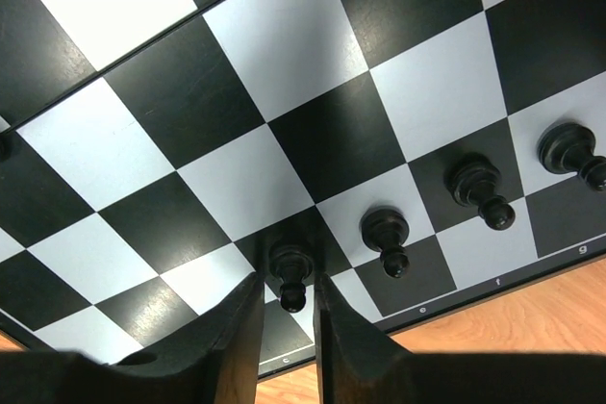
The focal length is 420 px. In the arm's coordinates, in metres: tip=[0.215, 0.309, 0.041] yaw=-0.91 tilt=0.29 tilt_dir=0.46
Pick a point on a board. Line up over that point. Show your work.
Board: pixel (214, 124)
Spot straight below the gripper: (288, 282)
Error right in the image ~ -0.019 m
Error up in the image ~ 0.058 m
Image right, in the arm's axes = (cos(yaw), sin(yaw)) = (cos(-0.91), sin(-0.91)) = (0.614, -0.790)
Image up, in the arm's axes = (-sin(yaw), cos(yaw)) = (0.790, 0.614)
Move = error right * image right + error up * image up = -0.019 * (0.614, -0.790) + 0.058 * (0.790, 0.614) = (0.034, 0.051) m
Goal = tip + move = (0.215, 0.309) + (0.034, 0.051) = (0.249, 0.360) m
Distance to move = sqrt(0.034**2 + 0.051**2) = 0.061 m
Lined up before the move (within 0.02 m)? 0.061 >= 0.02, so no
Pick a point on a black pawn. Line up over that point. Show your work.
Black pawn: pixel (568, 156)
Spot straight below the gripper: (288, 282)
Error right in the image ~ 0.083 m
Error up in the image ~ 0.050 m
Image right, in the arm's axes = (cos(yaw), sin(yaw)) = (cos(-0.91), sin(-0.91)) = (0.614, -0.790)
Image up, in the arm's axes = (-sin(yaw), cos(yaw)) = (0.790, 0.614)
Move = error right * image right + error up * image up = 0.083 * (0.614, -0.790) + 0.050 * (0.790, 0.614) = (0.090, -0.035) m
Goal = tip + move = (0.215, 0.309) + (0.090, -0.035) = (0.305, 0.274) m
Distance to move = sqrt(0.090**2 + (-0.035)**2) = 0.097 m
Lined up before the move (within 0.02 m)? 0.097 >= 0.02, so no
